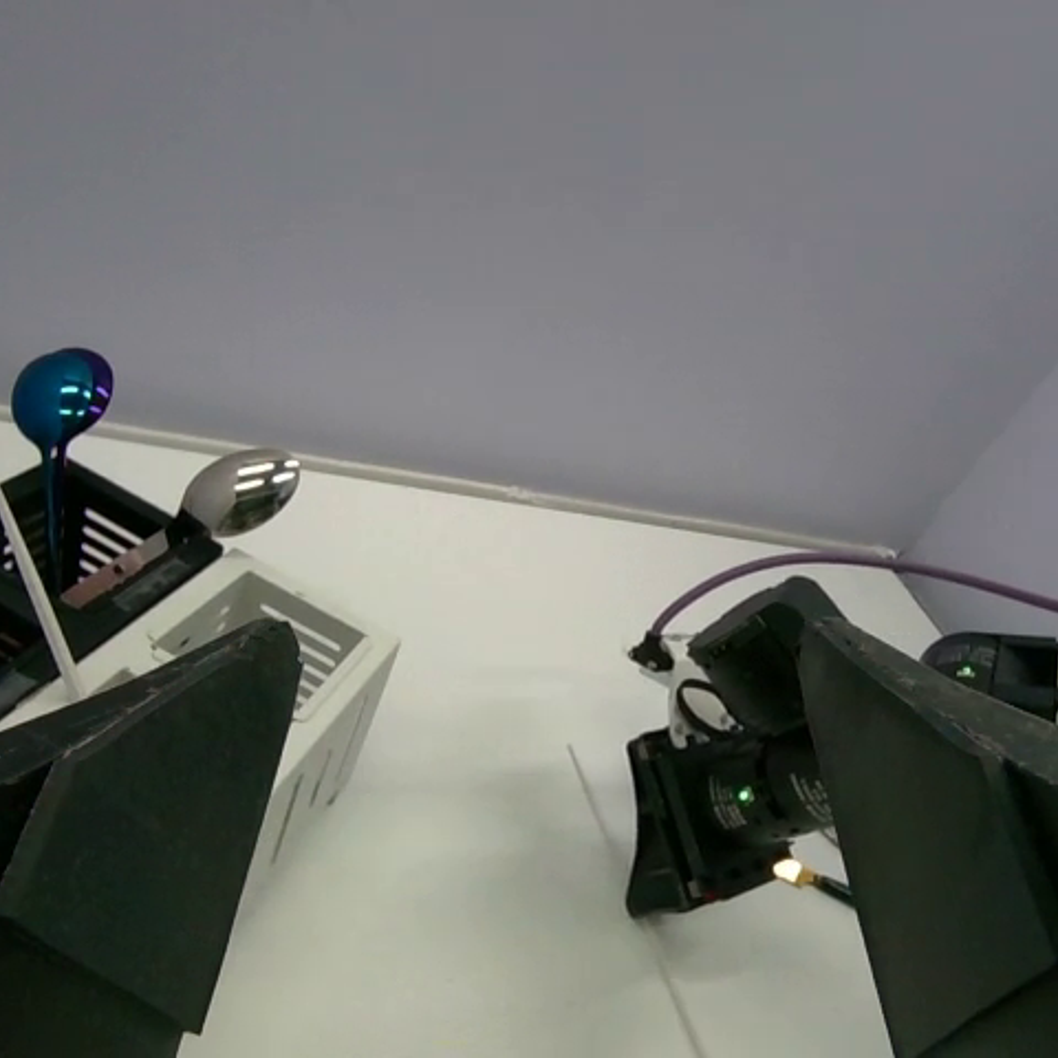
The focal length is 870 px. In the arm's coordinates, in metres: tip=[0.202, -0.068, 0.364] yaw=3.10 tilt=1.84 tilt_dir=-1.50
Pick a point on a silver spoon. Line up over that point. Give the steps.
Silver spoon: pixel (247, 486)
Where the gripper would land: below the image
Offset right in the image ≈ -0.108 m
Offset up in the image ≈ 0.288 m
Image right, in the arm's axes = (cos(yaw), sin(yaw)) = (cos(3.10), sin(3.10)) = (-0.999, 0.042)
Image up, in the arm's axes = (-sin(yaw), cos(yaw)) = (-0.042, -0.999)
Move = offset right * image right + offset up * image up = -0.108 * (-0.999, 0.042) + 0.288 * (-0.042, -0.999) = (0.096, -0.292) m
Target = tip + move = (0.202, -0.068) + (0.096, -0.292) = (0.298, -0.360) m
Length of the move = sqrt(0.096^2 + (-0.292)^2) = 0.307 m
Lined up before the move (within 0.02 m)? 0.307 >= 0.02, so no
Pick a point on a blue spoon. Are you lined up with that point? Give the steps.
Blue spoon: pixel (51, 402)
Where the gripper would land: below the image
Offset right in the image ≈ -0.215 m
Offset up in the image ≈ 0.297 m
Image right, in the arm's axes = (cos(yaw), sin(yaw)) = (cos(3.10), sin(3.10)) = (-0.999, 0.042)
Image up, in the arm's axes = (-sin(yaw), cos(yaw)) = (-0.042, -0.999)
Move = offset right * image right + offset up * image up = -0.215 * (-0.999, 0.042) + 0.297 * (-0.042, -0.999) = (0.202, -0.306) m
Target = tip + move = (0.202, -0.068) + (0.202, -0.306) = (0.404, -0.374) m
Length of the move = sqrt(0.202^2 + (-0.306)^2) = 0.367 m
Lined up (within 0.02 m)? 0.367 >= 0.02, so no
